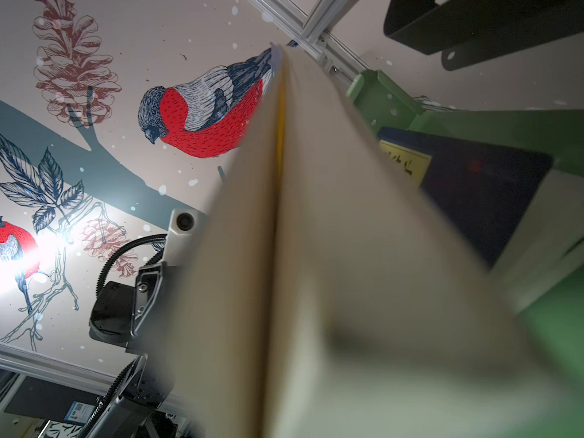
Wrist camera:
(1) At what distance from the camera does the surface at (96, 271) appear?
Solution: 61.5 centimeters
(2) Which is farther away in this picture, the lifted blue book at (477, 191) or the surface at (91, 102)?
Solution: the surface at (91, 102)
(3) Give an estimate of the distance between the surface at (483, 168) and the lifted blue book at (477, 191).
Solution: 1.1 centimeters
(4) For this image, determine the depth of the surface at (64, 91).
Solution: 49.3 centimeters
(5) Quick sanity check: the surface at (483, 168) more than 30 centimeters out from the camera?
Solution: no
